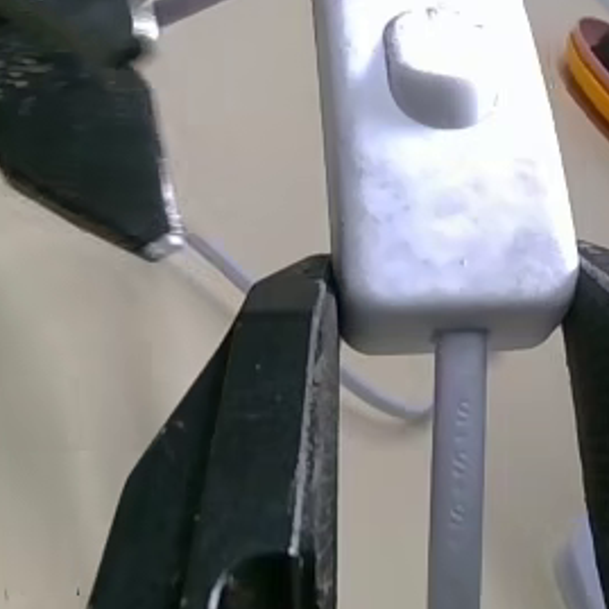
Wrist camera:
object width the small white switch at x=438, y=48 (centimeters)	1.2
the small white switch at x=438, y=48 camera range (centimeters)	10.0
